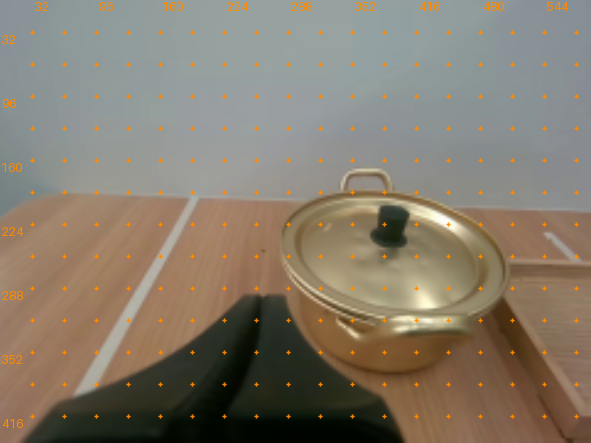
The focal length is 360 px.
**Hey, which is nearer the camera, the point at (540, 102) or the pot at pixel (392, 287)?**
In the depth comparison of the point at (540, 102) and the pot at pixel (392, 287), the closer one is the pot at pixel (392, 287).

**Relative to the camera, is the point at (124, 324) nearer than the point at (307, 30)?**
Yes.

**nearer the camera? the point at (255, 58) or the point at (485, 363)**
Out of the point at (255, 58) and the point at (485, 363), closest to the camera is the point at (485, 363).

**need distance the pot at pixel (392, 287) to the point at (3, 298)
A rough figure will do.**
From the pot at pixel (392, 287) to the point at (3, 298) it is 332 mm.

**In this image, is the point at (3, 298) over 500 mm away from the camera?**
No.

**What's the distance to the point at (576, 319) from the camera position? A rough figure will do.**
The point at (576, 319) is at a depth of 301 mm.

